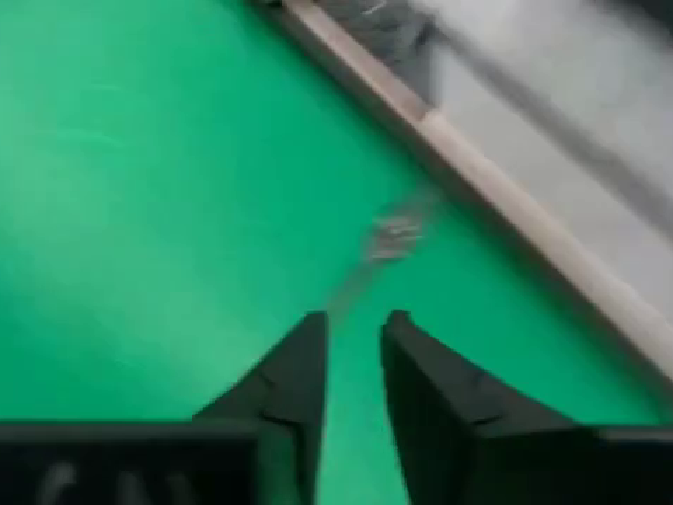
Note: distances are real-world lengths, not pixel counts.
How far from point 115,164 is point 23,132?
6.4cm

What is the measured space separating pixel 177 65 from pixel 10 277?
19.6 cm

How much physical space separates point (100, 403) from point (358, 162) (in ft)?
0.767

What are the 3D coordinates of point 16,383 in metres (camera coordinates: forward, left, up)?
(0.219, 0.163, -0.067)

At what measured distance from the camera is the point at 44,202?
26.6 cm

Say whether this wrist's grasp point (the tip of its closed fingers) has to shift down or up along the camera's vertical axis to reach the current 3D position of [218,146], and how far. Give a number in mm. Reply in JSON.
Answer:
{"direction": "up", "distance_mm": 95}

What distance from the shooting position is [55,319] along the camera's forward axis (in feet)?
0.779

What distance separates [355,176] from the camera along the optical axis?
1.110 ft

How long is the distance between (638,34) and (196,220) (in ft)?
8.027

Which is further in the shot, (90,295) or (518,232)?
(518,232)

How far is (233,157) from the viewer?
31.7cm

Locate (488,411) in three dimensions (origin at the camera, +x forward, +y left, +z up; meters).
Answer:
(0.062, -0.020, -0.022)

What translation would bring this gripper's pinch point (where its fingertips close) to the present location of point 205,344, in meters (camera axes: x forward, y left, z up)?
(0.147, 0.080, -0.034)

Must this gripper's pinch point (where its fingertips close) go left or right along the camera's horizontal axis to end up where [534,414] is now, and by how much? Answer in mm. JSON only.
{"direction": "right", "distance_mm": 23}

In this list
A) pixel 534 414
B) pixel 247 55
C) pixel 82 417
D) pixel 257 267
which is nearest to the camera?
pixel 534 414

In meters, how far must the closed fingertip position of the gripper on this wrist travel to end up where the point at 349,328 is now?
0.177

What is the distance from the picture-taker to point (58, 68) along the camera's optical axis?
312 millimetres

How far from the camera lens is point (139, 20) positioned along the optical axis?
13.78 inches

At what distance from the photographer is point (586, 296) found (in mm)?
321

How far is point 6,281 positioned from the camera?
239mm

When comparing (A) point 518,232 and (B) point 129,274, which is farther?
(A) point 518,232

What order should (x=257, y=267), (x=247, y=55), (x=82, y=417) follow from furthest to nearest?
1. (x=247, y=55)
2. (x=257, y=267)
3. (x=82, y=417)

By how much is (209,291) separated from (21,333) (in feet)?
0.333

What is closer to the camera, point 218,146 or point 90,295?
point 90,295

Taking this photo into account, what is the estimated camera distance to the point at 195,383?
245 millimetres

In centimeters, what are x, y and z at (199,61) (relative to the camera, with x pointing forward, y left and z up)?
(34.9, 10.8, 15.0)

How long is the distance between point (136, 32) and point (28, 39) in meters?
0.076
